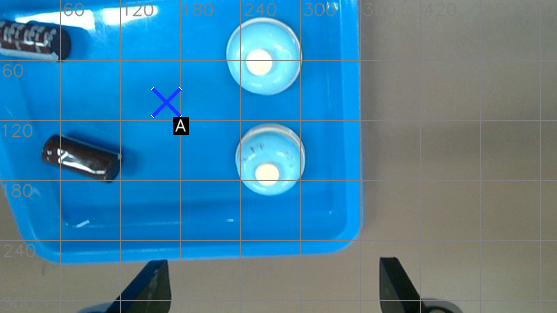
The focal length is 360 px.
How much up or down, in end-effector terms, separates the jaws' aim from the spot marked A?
2.8 inches up
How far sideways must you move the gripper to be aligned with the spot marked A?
4.3 inches to the left
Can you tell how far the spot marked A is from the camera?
about 13.0 inches
